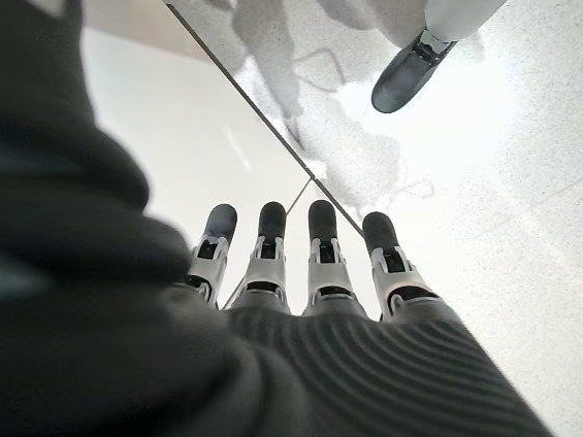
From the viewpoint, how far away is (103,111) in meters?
0.26

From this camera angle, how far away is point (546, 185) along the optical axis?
54.0 cm

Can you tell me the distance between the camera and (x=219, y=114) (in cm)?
41.2

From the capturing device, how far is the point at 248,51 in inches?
21.45

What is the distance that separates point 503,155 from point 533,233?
0.514ft

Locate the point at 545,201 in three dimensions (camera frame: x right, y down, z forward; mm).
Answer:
(434, -29, 549)

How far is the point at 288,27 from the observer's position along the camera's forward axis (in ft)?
1.71

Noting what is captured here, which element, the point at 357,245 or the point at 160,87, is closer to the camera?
the point at 160,87

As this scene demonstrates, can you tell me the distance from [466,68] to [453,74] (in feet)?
0.07

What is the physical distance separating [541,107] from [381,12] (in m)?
0.29

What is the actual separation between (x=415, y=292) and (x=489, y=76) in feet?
1.81

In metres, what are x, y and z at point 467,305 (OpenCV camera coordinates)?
(0.341, 0.169, 0.616)

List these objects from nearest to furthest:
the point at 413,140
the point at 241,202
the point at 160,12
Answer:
1. the point at 241,202
2. the point at 160,12
3. the point at 413,140

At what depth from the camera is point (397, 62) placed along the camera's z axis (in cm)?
49.4

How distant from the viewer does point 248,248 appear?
11.72 inches

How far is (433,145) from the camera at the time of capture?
21.65 inches

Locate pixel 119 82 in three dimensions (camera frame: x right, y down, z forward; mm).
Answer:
(-173, -137, 296)

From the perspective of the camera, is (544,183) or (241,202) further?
(544,183)

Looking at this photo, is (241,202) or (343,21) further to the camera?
(343,21)

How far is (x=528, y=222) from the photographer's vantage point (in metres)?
0.56

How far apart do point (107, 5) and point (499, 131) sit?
0.60 meters

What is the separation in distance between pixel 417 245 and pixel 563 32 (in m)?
0.39

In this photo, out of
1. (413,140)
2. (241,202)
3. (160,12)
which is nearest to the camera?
(241,202)
